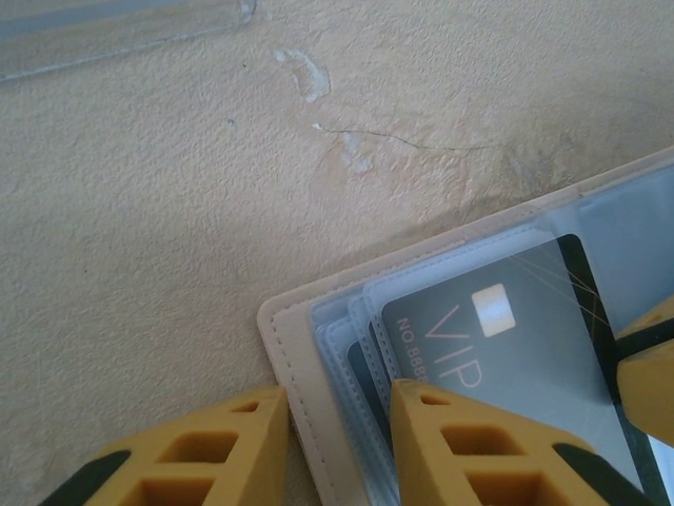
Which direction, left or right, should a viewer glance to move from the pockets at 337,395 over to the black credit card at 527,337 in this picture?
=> Right.
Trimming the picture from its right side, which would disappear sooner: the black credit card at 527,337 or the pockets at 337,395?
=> The black credit card.
